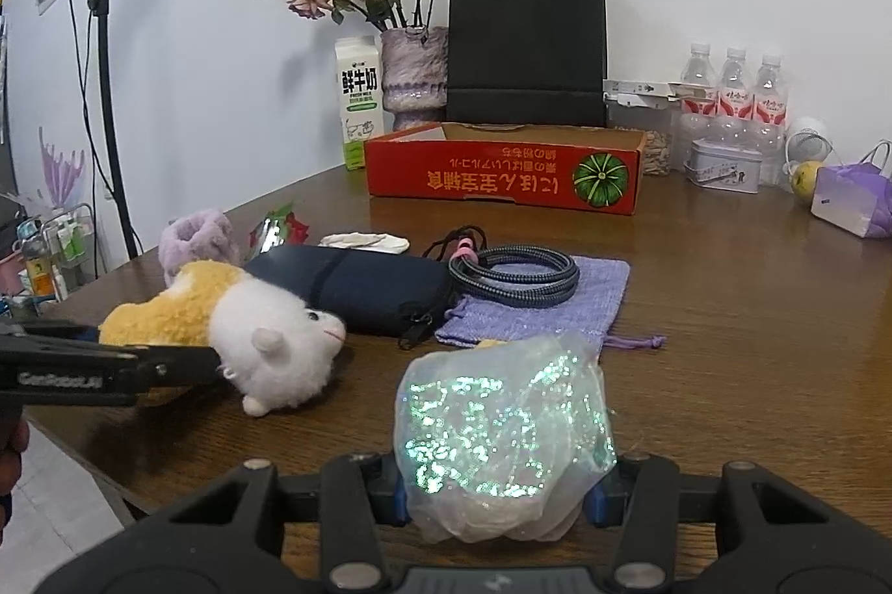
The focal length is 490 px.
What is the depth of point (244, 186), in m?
1.072
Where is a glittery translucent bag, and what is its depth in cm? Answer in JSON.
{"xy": [504, 439], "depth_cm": 10.2}
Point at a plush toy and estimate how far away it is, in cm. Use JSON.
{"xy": [276, 348], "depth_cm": 19.9}
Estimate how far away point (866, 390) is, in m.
0.220
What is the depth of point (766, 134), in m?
0.668
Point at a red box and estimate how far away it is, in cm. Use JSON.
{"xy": [587, 169], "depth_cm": 48.8}
